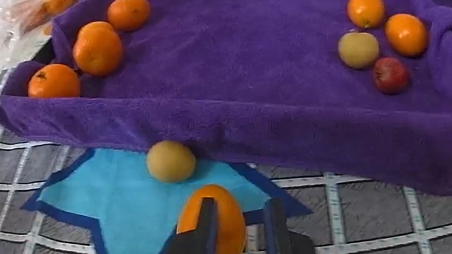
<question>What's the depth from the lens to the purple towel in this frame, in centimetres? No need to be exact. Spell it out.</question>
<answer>Twenty-two centimetres.</answer>
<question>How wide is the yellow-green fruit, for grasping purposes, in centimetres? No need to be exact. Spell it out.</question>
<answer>Three centimetres.</answer>
